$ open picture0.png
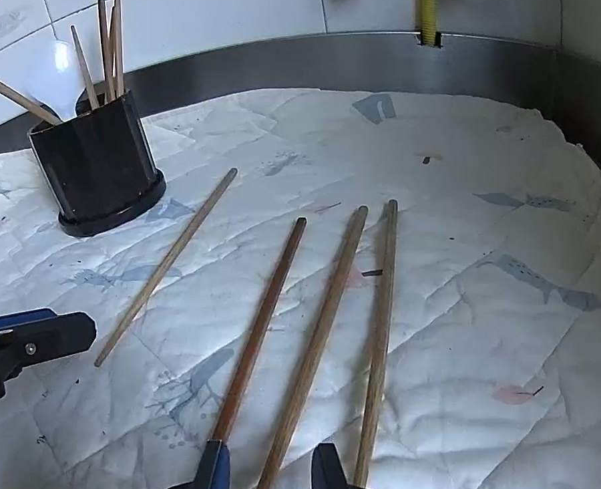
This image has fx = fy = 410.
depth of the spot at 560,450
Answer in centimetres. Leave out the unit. 13.7
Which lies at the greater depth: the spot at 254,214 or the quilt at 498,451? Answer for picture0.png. spot at 254,214
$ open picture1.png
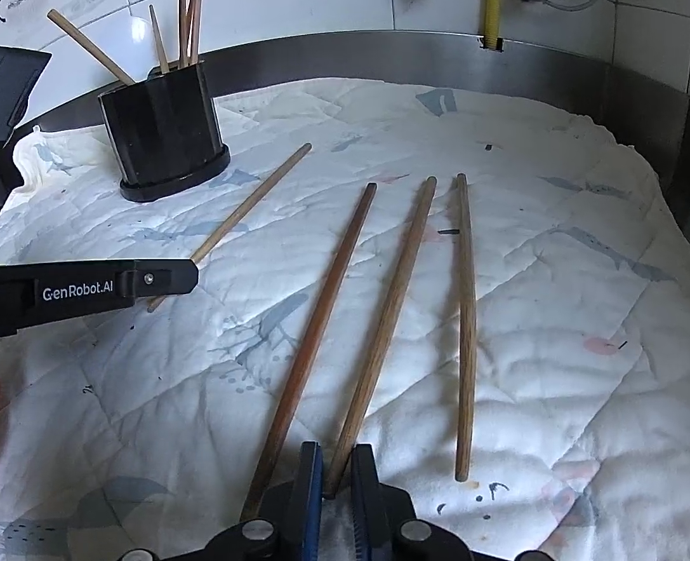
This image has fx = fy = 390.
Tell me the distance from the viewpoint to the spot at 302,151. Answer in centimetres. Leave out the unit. 36.1
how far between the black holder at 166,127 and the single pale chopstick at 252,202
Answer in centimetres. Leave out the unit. 11.3
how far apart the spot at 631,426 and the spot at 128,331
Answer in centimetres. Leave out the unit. 23.7
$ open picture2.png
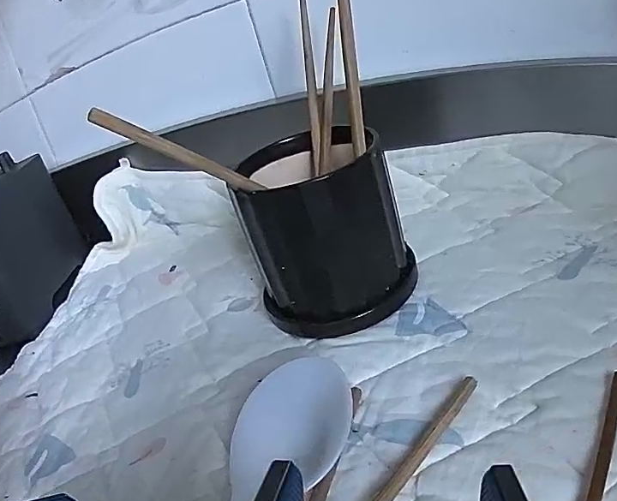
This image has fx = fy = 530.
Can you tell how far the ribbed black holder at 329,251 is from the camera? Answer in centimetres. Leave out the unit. 32.2
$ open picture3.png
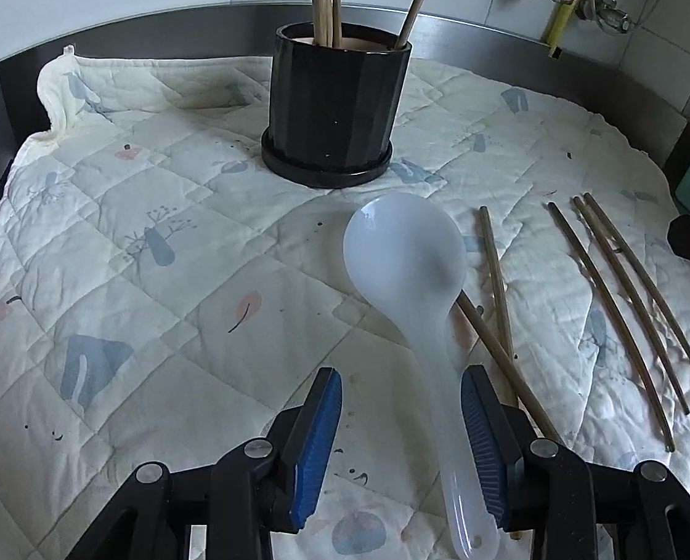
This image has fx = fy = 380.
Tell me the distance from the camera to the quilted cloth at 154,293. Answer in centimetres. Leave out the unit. 20.5
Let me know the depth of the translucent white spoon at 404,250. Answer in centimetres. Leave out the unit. 23.7
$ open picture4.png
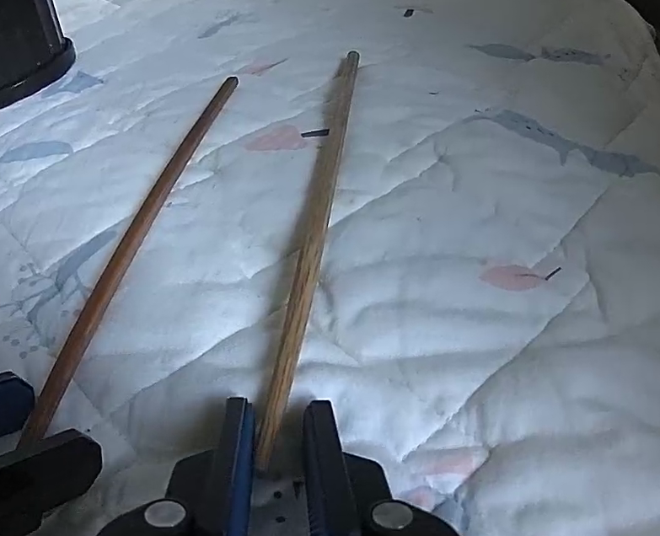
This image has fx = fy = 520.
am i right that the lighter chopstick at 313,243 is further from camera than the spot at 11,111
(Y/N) N
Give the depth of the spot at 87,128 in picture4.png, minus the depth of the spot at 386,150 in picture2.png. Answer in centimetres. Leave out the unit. -22.4
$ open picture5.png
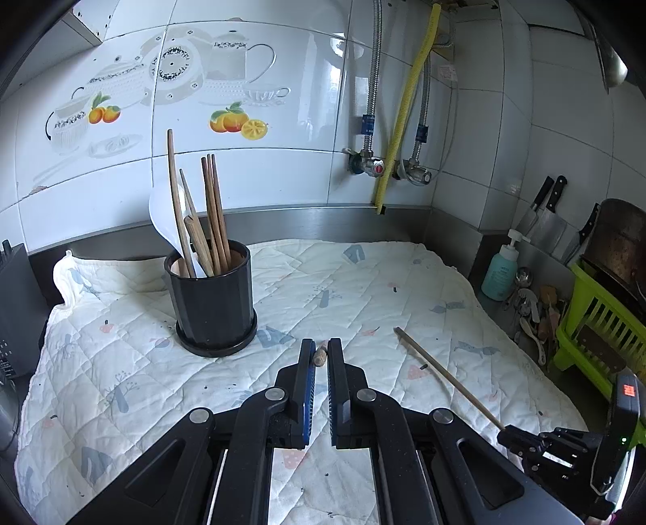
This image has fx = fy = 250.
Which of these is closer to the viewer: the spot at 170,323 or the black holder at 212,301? black holder at 212,301
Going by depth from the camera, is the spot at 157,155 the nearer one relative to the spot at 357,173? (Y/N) Y
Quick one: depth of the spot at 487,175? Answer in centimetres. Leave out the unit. 45.4
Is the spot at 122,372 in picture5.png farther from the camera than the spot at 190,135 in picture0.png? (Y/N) N
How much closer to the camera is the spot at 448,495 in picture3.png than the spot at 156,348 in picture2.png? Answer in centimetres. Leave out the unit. 25.4
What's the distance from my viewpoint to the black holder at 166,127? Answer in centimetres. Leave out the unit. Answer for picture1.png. 29.2
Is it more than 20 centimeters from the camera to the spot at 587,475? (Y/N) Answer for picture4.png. N
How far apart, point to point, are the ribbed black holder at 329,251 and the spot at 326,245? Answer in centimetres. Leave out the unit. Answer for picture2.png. 0.5
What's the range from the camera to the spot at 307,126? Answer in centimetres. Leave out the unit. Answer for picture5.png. 38.9
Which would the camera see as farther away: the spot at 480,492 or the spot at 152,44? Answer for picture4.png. spot at 152,44
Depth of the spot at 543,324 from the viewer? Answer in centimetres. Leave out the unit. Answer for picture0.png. 19.8
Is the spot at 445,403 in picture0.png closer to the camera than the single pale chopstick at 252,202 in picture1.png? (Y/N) Y
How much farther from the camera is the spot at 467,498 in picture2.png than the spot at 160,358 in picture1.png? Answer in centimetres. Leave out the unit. 5.0
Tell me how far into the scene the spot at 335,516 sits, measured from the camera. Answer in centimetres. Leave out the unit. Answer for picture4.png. 7.9
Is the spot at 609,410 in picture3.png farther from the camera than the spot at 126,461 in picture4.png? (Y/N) Y
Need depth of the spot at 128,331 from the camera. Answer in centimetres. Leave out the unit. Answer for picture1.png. 17.8
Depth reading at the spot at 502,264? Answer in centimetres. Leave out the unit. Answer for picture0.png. 24.1
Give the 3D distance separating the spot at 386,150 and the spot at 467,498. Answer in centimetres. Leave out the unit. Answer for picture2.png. 33.5
